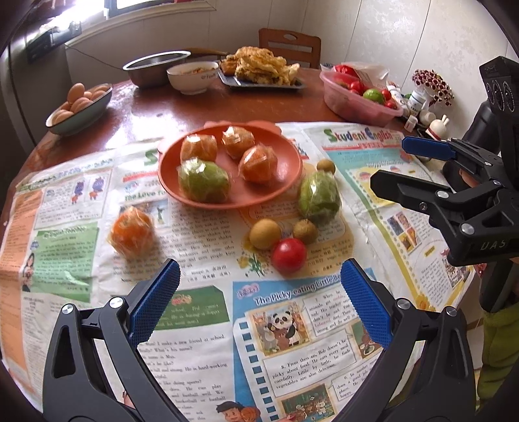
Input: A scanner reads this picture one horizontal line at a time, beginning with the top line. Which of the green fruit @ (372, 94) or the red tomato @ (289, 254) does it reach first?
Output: the green fruit
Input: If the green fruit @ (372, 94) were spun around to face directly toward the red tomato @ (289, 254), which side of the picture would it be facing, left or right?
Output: left
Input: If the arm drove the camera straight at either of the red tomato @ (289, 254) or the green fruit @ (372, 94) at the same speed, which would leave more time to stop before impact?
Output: the green fruit
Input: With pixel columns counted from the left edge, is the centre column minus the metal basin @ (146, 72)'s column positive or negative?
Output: positive
